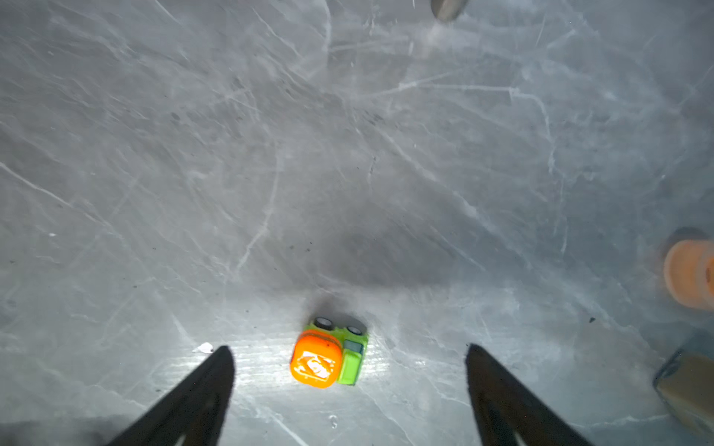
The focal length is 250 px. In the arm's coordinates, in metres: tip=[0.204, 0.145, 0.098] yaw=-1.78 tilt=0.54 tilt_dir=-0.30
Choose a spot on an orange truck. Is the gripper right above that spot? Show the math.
Orange truck: pixel (328, 361)
Spot straight below the gripper: (344, 300)
Error right in the image ≈ -0.010 m
Error up in the image ≈ -0.025 m
Image right, in the arm's axes = (cos(yaw), sin(yaw)) = (cos(-1.78), sin(-1.78)) = (-0.208, -0.978)
Image up, in the arm's axes = (-sin(yaw), cos(yaw)) = (0.978, -0.208)
Move = error right × image right + error up × image up = -0.010 × (-0.208, -0.978) + (-0.025) × (0.978, -0.208) = (-0.022, 0.015) m
Target = tip + move = (0.204, 0.145) + (-0.022, 0.015) = (0.182, 0.160) m
Distance to move = √((-0.022)² + 0.015²) = 0.027 m
Lined up (within 0.02 m)? 0.027 ≥ 0.02, so no
